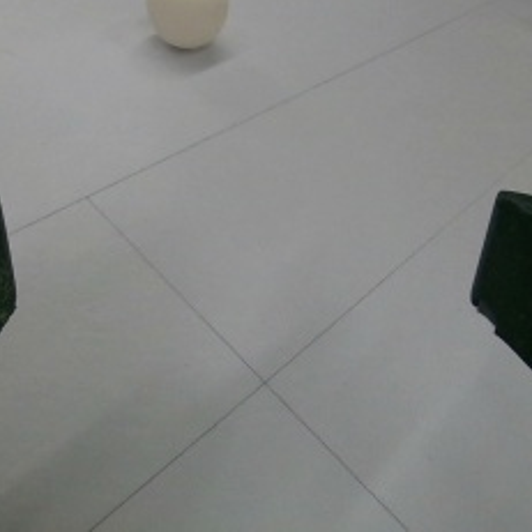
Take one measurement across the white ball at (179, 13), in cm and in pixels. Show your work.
Physical size ≈ 3.6 cm
Endpoints: (150, 13), (226, 13)
Size in pixels = 226 - 150 = 76 px
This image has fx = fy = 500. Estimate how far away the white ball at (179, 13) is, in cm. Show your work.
Depth = focal length * physical size / size in pixels = 500 * 3.6 / 76 = 23.7 cm
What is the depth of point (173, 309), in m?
0.15
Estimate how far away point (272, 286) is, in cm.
16.2
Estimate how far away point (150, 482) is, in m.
0.12
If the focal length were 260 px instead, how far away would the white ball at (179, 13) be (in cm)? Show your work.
Depth = focal length * physical size / size in pixels = 260 * 3.6 / 76 = 12.3 cm
